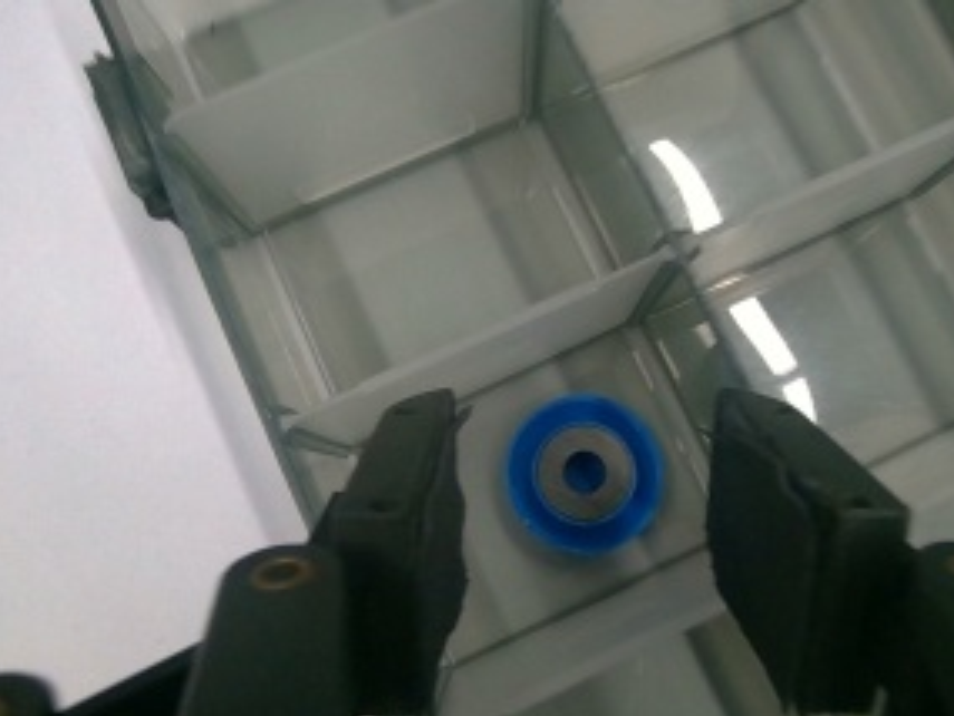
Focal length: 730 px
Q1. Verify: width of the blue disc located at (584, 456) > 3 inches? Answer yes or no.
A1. No.

